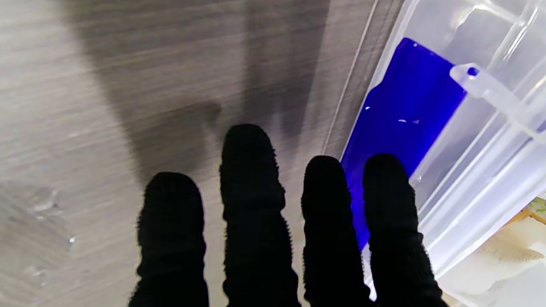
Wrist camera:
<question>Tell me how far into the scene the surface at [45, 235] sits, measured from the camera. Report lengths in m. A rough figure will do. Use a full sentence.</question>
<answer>The range from the camera to the surface at [45, 235] is 0.13 meters.</answer>
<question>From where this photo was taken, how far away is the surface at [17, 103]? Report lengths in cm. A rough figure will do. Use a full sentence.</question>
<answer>From the lens, the surface at [17, 103] is about 10 centimeters away.</answer>
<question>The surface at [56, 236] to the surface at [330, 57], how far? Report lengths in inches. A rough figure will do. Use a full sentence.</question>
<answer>In the real scene, the surface at [56, 236] and the surface at [330, 57] are separated by 5 inches, point to point.</answer>
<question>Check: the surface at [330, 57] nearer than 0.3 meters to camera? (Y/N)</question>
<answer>Y.</answer>
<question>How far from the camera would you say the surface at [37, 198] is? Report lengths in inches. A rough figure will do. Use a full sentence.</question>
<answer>The camera is separated from the surface at [37, 198] by 5 inches.</answer>
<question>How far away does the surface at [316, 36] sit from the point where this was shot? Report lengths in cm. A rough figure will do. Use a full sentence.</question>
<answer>The surface at [316, 36] appears at a camera distance of 12 centimeters.</answer>
